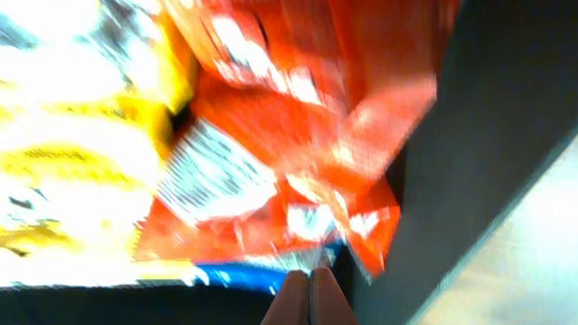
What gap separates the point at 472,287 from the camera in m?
0.246

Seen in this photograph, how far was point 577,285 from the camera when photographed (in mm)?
243

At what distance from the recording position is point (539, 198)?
0.650ft

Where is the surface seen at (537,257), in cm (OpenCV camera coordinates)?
(15.2, 5.8, 22.7)

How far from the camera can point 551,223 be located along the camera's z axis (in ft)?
0.686

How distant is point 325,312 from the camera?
2.81 inches

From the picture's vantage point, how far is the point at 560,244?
0.220m

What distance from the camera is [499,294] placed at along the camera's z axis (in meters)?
0.251

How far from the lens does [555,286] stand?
24.5 centimetres

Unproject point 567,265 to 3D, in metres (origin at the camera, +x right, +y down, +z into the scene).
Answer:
(0.175, 0.065, 0.231)

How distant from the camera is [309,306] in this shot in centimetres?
7.5
